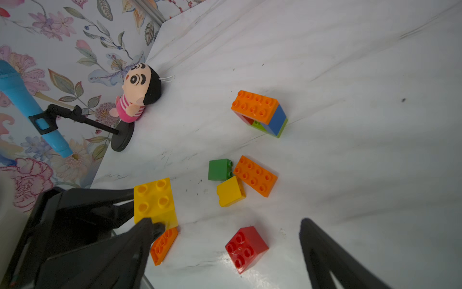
With x increasing rightward, is the step dx from the yellow square brick at column 153, row 196 to the image centre positive? Answer: Yes
If I widen the canvas only on the side opposite where the blue brick at column 273, row 128 lies relative to the gripper, do I extend the left or right edge? Answer: Left
To tow the yellow square brick at column 153, row 196 closer to the centre of the photo, which side of it should the rope be tied to, right or left? Answer: Right
If a background remover erased everything farther away than the nearer of the orange brick at column 249, row 172 and the yellow square brick at column 153, row 196, would the orange brick at column 249, row 172 survive? Answer: No
